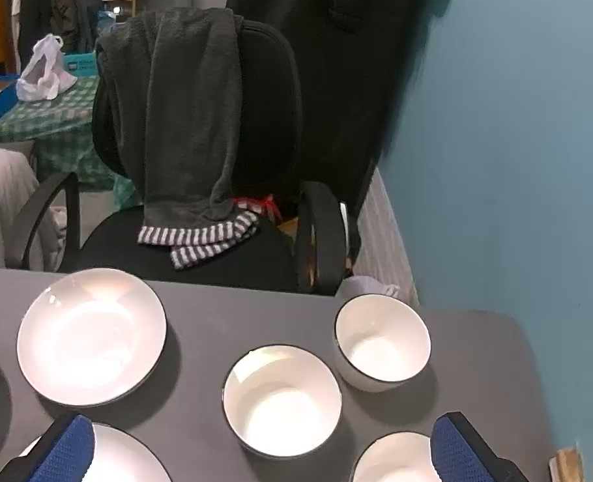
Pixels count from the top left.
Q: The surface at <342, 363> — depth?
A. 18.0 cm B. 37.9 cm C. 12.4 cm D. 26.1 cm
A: B.
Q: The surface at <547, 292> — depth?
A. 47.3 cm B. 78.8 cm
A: A.
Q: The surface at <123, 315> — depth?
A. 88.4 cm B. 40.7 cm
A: B.
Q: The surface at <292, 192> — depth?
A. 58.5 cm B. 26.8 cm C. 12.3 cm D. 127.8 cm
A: D.
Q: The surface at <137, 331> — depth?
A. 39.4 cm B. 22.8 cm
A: A.
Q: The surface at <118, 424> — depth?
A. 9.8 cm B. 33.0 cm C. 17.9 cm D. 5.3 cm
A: B.
